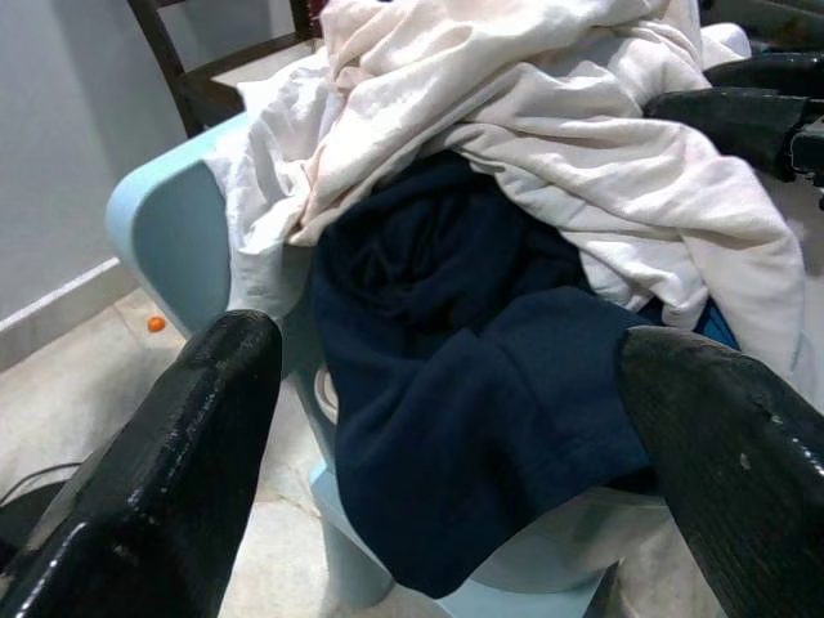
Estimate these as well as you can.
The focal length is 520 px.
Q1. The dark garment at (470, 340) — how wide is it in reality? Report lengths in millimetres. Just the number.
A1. 135

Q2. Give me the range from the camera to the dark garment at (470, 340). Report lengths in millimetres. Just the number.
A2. 209

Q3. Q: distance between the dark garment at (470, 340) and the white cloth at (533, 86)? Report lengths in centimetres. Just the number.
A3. 10.5

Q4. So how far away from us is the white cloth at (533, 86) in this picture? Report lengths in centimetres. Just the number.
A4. 20.8

